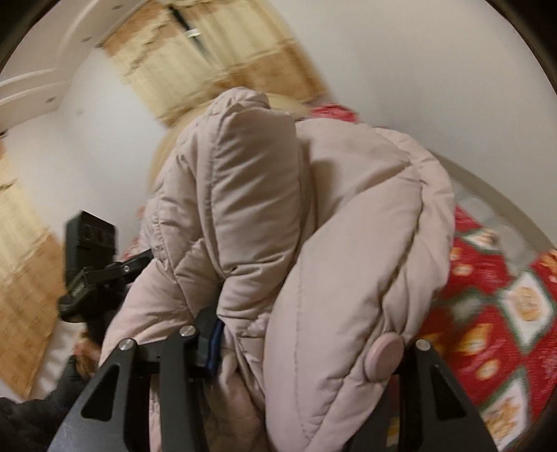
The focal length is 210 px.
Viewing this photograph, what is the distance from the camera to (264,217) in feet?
0.24

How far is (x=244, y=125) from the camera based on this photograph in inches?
2.74

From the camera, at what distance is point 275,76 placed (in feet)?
4.68

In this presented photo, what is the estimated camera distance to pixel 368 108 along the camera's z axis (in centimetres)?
155.6

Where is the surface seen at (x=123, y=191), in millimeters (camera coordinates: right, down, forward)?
(-1730, -514, 2003)

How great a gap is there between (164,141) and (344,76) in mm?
1778

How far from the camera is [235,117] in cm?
6.8

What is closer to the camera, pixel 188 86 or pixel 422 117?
pixel 422 117

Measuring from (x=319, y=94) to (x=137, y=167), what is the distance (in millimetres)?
1939

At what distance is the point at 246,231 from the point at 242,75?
1948 millimetres

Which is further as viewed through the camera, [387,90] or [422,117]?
[387,90]

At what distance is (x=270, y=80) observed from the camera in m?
1.45

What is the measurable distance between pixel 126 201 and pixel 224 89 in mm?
1681

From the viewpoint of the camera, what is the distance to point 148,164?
1.86 m

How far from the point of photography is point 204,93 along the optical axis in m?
1.53

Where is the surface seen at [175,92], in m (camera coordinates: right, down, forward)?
(-0.889, -1.331, 1.491)

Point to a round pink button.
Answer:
(383, 358)

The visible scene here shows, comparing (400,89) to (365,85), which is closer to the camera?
(400,89)
